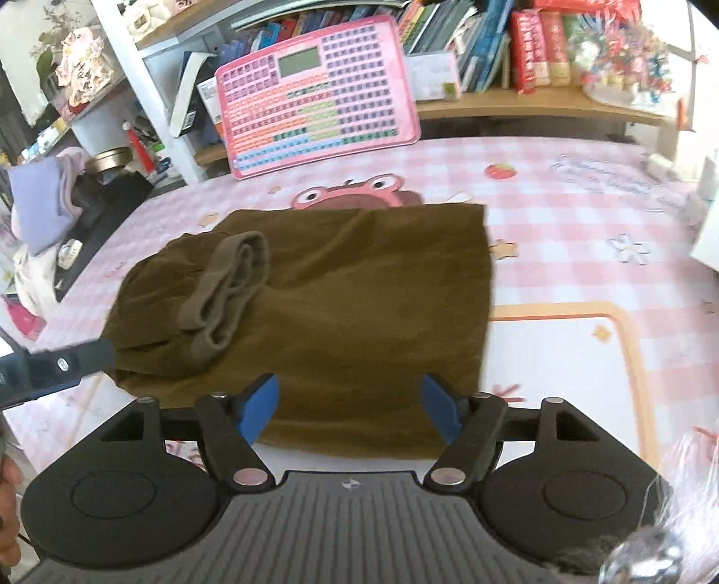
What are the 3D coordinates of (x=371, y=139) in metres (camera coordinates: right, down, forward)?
(0.035, -0.232, 0.448)

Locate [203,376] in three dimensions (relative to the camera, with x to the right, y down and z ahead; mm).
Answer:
(-114, 62, 244)

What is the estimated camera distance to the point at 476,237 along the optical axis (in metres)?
0.23

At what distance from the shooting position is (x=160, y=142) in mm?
643

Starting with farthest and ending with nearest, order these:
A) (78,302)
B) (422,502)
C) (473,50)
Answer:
(78,302)
(473,50)
(422,502)

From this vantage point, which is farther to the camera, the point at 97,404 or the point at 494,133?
the point at 494,133

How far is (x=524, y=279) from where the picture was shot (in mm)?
236

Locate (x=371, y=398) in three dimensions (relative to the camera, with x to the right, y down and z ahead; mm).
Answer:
(15, 60, 197)

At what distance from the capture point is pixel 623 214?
9.65 inches

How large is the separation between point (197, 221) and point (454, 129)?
1.385ft

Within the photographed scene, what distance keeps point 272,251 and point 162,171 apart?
661 millimetres

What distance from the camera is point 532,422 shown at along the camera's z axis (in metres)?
0.08

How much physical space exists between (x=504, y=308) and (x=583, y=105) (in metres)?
0.40

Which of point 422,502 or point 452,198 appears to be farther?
point 452,198

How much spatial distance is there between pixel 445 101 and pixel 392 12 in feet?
0.57

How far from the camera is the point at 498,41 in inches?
14.00

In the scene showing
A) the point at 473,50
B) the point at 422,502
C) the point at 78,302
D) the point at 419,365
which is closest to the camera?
the point at 422,502

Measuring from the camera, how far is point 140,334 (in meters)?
0.26

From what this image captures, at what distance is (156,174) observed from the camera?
73.6 centimetres

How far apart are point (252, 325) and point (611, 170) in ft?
1.43

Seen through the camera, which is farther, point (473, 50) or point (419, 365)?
point (473, 50)

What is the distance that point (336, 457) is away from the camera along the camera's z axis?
0.19 meters

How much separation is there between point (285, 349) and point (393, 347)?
0.08 m
